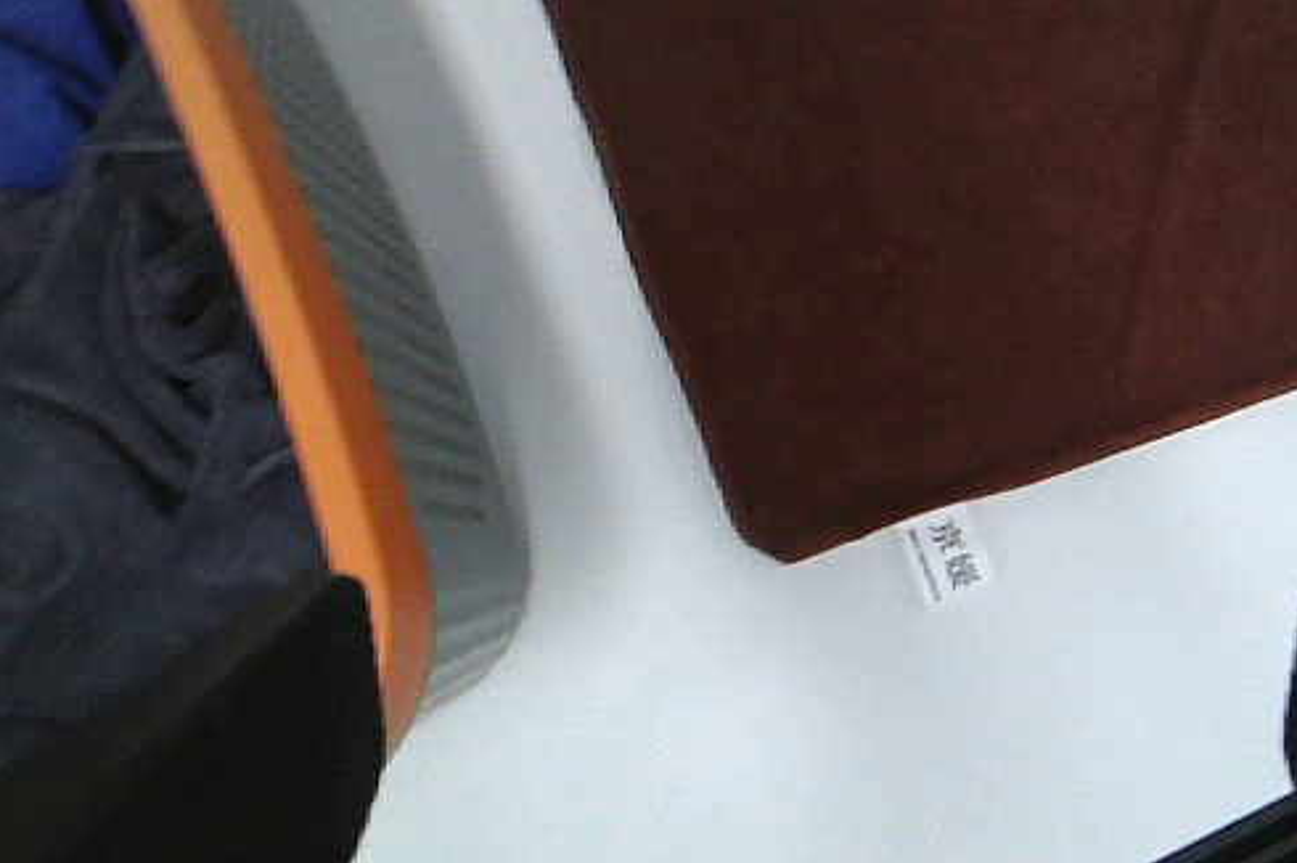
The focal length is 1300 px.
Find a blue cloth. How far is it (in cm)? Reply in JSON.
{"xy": [64, 27], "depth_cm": 40.8}
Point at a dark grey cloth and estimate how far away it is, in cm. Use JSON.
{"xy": [146, 491], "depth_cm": 36.7}
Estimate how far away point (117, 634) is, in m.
0.367
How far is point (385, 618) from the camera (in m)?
0.250
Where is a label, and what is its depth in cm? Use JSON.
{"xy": [940, 549], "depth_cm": 43.9}
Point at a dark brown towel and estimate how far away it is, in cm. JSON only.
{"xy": [1060, 101], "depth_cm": 46.7}
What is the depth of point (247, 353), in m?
0.361
